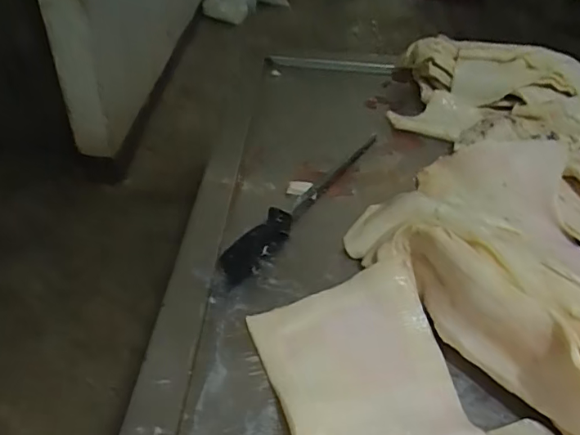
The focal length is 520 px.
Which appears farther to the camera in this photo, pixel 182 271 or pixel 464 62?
pixel 464 62

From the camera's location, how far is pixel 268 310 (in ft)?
1.95

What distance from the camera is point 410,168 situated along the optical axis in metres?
0.84

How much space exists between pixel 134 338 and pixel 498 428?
1.16 meters

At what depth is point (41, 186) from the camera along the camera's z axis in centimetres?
172.2

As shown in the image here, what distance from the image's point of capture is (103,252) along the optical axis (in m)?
1.64

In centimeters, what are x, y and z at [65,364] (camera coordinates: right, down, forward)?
(-59.8, 39.2, 138.5)

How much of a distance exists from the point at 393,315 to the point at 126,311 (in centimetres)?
112.6

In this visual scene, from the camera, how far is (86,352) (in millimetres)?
1421

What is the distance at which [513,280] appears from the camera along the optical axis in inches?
19.87

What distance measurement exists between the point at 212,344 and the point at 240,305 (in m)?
0.06

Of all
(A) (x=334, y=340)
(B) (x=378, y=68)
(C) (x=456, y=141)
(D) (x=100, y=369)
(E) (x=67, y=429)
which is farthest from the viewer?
(D) (x=100, y=369)

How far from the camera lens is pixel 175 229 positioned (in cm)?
163.1

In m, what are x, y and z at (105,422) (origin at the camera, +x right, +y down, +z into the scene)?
(-0.452, 0.501, 1.268)

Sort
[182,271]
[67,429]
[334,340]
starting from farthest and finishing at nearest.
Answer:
[67,429] > [182,271] > [334,340]

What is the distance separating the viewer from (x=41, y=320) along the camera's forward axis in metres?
1.49

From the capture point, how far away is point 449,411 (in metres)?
0.50

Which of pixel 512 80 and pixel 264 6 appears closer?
pixel 512 80

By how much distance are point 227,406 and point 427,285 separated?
0.25 meters

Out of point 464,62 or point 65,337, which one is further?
point 65,337

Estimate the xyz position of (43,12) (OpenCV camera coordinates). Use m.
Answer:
(-0.698, -0.581, 1.465)

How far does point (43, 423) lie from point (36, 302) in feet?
1.31

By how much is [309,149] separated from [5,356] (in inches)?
40.19
